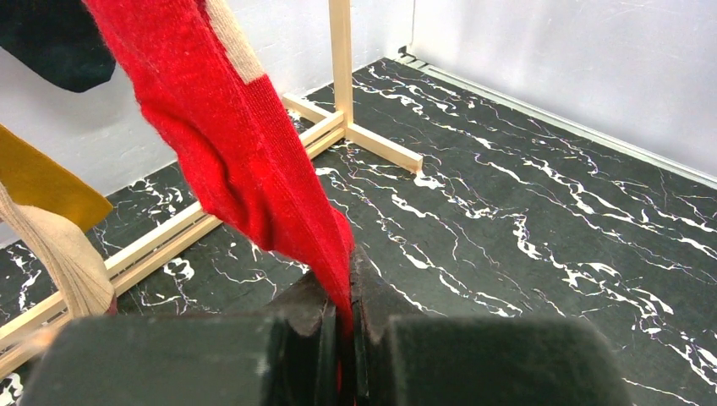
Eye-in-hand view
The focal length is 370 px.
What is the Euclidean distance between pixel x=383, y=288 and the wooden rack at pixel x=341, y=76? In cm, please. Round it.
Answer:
Around 44 centimetres.
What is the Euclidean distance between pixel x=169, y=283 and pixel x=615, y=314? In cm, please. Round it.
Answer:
Around 45 centimetres.
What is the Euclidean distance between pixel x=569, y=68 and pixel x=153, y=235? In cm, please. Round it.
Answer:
Around 64 centimetres.
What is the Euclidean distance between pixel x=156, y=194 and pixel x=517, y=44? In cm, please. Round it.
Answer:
Around 61 centimetres.
